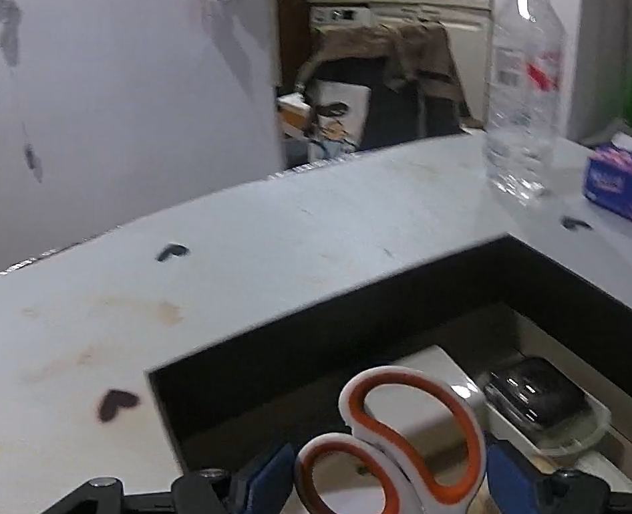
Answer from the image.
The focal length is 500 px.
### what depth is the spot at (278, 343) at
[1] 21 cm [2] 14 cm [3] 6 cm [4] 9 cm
[1] 21 cm

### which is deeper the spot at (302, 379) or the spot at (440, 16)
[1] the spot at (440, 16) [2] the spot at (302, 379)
[1] the spot at (440, 16)

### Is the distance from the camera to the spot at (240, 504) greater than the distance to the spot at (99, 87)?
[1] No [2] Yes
[1] No

